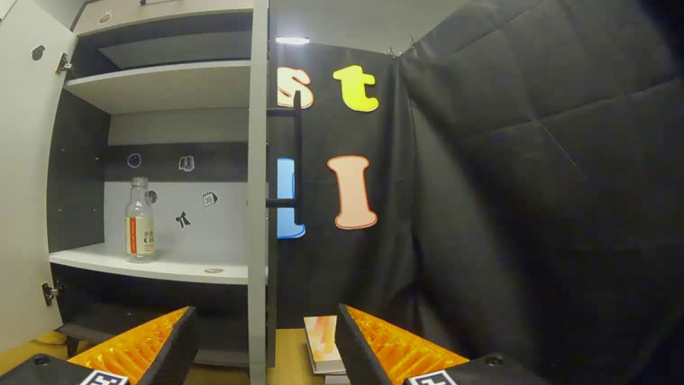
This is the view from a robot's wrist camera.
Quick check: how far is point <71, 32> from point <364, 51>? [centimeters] 124.5
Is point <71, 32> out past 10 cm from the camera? Yes
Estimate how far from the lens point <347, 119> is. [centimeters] 112.8
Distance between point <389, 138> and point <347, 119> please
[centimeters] 20.3
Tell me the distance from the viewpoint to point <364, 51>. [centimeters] 127.6
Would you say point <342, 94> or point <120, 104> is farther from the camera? point <342, 94>
